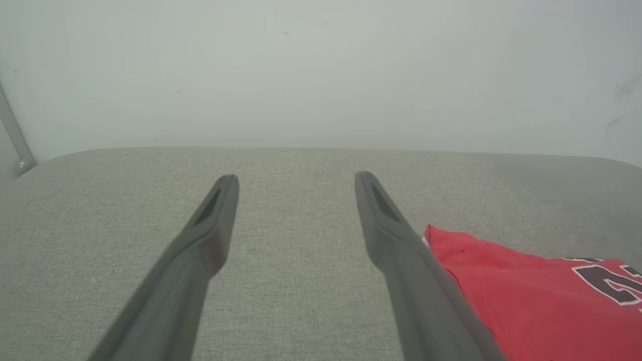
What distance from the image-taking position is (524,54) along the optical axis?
0.600 meters

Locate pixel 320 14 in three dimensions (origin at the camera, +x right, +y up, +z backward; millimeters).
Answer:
(-2, 301, -515)

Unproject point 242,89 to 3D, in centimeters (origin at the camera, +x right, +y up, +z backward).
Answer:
(-15.7, 18.2, -57.5)

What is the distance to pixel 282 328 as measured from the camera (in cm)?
23.0

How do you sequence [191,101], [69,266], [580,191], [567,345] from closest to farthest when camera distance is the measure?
[567,345], [69,266], [580,191], [191,101]

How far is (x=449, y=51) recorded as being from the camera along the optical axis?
57.7 centimetres

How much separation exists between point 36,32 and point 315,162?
555 millimetres

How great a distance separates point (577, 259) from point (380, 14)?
471mm

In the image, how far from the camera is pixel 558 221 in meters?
0.365

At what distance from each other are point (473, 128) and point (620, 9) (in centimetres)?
37.1

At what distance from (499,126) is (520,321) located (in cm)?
59.8

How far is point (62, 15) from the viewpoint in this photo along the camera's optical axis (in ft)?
1.527

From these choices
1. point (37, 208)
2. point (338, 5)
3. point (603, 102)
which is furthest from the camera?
point (603, 102)

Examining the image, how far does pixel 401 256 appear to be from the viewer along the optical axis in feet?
0.243

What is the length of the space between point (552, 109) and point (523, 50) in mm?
183

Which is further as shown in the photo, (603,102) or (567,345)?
(603,102)

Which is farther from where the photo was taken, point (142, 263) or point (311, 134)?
point (311, 134)

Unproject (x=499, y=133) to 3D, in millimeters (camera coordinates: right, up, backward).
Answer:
(425, 113, -703)

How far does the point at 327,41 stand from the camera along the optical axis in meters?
0.540

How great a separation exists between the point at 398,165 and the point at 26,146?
77.6 centimetres

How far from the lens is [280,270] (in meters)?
0.271

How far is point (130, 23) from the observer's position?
0.487 meters

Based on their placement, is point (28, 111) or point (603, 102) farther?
point (603, 102)
